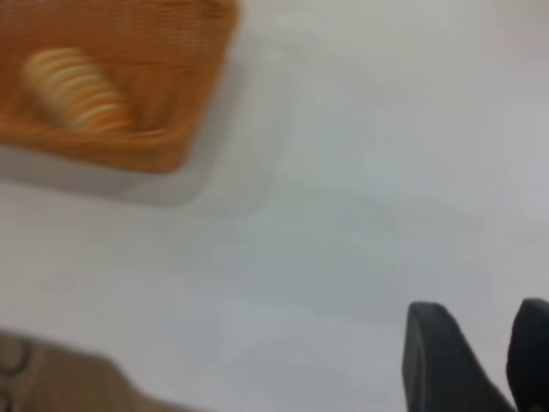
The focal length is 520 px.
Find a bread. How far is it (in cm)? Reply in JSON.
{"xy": [65, 79], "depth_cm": 49.1}
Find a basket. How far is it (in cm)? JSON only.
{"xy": [160, 47], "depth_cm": 55.8}
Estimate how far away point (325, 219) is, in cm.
48.8
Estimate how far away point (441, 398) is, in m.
0.09
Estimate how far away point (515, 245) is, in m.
0.48
